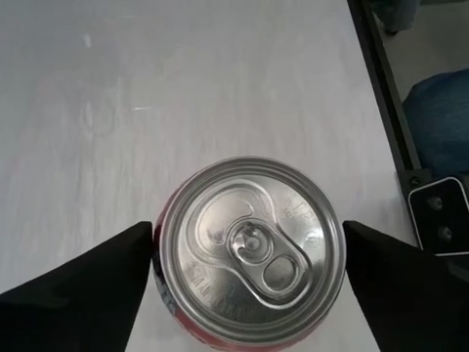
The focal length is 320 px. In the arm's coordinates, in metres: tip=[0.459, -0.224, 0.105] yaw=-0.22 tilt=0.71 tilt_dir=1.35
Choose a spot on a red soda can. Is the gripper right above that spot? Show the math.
Red soda can: at (249, 256)
Going straight down, the gripper lands at: (243, 234)
Offset right in the image ≈ -0.001 m
Offset up in the image ≈ -0.010 m
Image right, in the arm's axes = (cos(yaw), sin(yaw)) = (cos(-0.22), sin(-0.22)) = (0.976, -0.218)
Image up, in the arm's axes = (-sin(yaw), cos(yaw)) = (0.218, 0.976)
Move = offset right × image right + offset up × image up = -0.001 × (0.976, -0.218) + (-0.010) × (0.218, 0.976) = (-0.003, -0.010) m
New position = tip + move = (0.459, -0.224) + (-0.003, -0.010) = (0.456, -0.234) m
Distance to move = √((-0.003)² + (-0.010)²) = 0.010 m
Lined up (within 0.02 m)? 0.010 < 0.02, so yes
